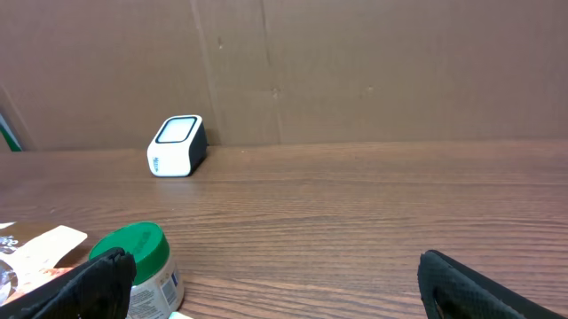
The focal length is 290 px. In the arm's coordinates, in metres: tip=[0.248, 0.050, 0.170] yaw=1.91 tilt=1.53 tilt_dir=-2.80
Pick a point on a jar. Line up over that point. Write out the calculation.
Jar: at (156, 292)
Where the gripper would land: below the picture
Gap right in the picture ≈ -0.133 m
Gap up in the picture ≈ 0.109 m
Picture right, in the arm's axes = (cos(yaw), sin(yaw)) = (cos(1.91), sin(1.91)) = (-0.333, 0.943)
Picture up, in the arm's axes = (-sin(yaw), cos(yaw)) = (-0.943, -0.333)
Move = gap right × picture right + gap up × picture up = -0.133 × (-0.333, 0.943) + 0.109 × (-0.943, -0.333) = (-0.058, -0.162) m
New position = tip + move = (0.248, 0.050) + (-0.058, -0.162) = (0.190, -0.112) m
Length of the move = √((-0.058)² + (-0.162)²) = 0.172 m
Lined up before the move (within 0.02 m)? 0.172 ≥ 0.02, so no
